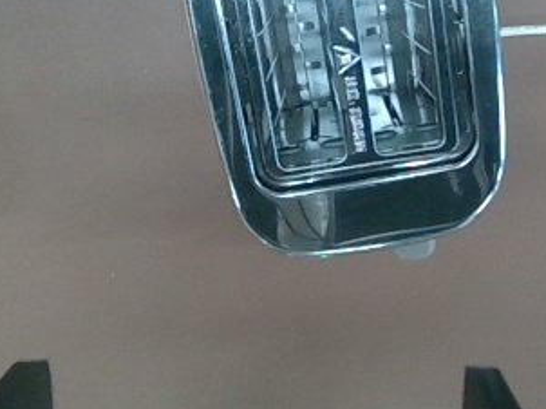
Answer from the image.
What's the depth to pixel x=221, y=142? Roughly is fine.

Pixel x=221, y=142 sits about 15 inches away.

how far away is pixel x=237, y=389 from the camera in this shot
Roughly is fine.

25 inches, roughly.

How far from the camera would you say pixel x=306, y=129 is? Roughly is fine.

I'd estimate 15 inches.

